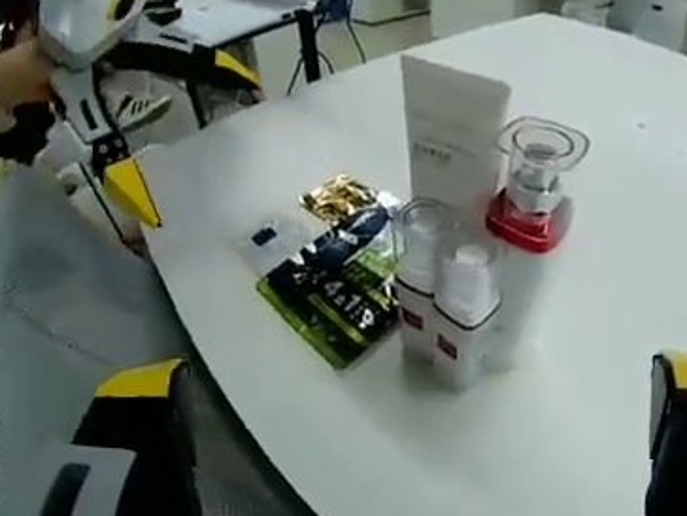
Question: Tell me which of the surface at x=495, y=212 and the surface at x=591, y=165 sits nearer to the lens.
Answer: the surface at x=495, y=212

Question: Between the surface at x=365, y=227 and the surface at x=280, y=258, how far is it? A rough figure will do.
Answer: 8 cm

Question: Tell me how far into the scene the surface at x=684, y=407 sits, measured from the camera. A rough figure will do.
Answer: 6 cm

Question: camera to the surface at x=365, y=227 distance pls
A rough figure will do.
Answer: 36 cm

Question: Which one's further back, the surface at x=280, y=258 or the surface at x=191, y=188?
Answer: the surface at x=191, y=188

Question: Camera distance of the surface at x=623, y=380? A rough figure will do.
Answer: 22 cm

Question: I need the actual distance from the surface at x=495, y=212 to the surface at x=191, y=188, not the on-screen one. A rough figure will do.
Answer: 39 cm

